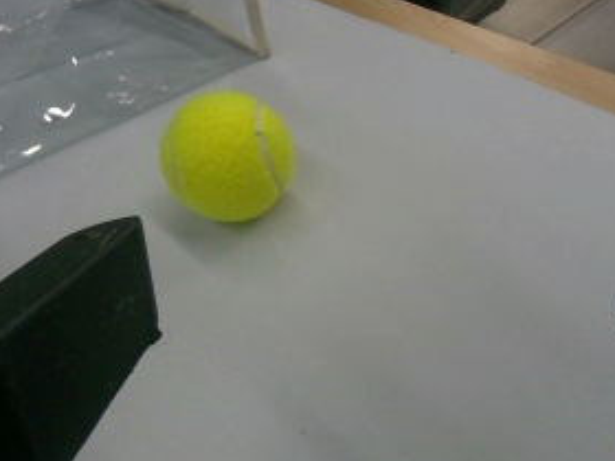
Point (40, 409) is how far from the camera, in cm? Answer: 6.3 cm
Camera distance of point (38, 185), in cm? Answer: 30.0 cm
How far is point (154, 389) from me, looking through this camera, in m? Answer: 0.206 m
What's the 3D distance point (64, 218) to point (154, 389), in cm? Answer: 12.6 cm
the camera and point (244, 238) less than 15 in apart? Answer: Yes
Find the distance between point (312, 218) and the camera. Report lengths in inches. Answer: 10.6 in
